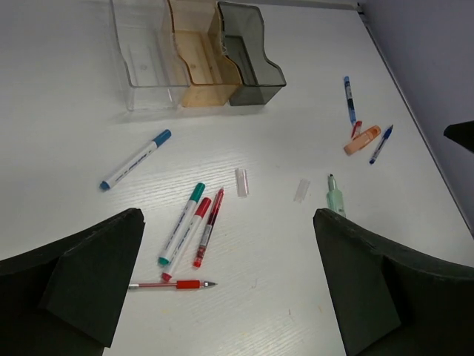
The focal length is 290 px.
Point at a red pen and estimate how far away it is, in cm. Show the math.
Location: (208, 230)
Edge pixels: (196, 267), (222, 187)
Size in the image = sqrt((222 - 196)**2 + (267 - 187)**2) = 84 px
Physical size ~ 11.8 cm
Distance from the camera = focal length * physical size / size in the image = 290 * 11.8 / 84 = 40.7 cm
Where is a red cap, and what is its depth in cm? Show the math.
Location: (206, 202)
Edge pixels: (199, 215), (208, 198)
Size in the image = sqrt((208 - 199)**2 + (215 - 198)**2) = 19 px
Physical size ~ 2.7 cm
Distance from the camera = focal length * physical size / size in the image = 290 * 2.7 / 19 = 41.2 cm
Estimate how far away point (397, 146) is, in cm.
63.4
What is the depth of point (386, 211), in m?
0.56
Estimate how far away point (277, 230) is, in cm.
44.8
